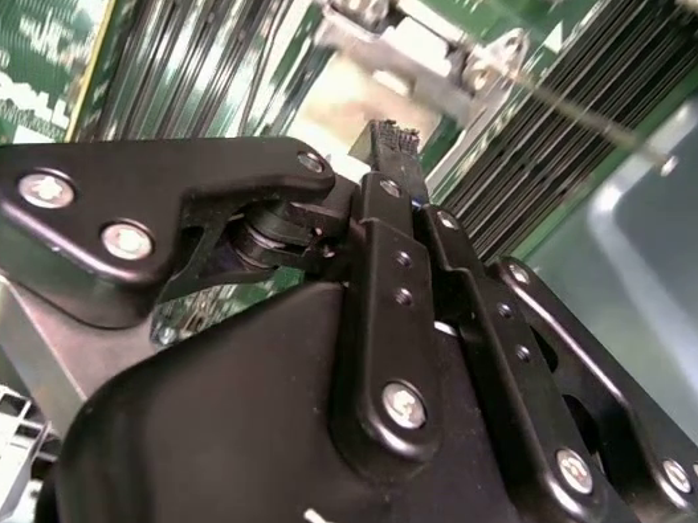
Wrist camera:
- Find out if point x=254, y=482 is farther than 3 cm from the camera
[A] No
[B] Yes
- [B]
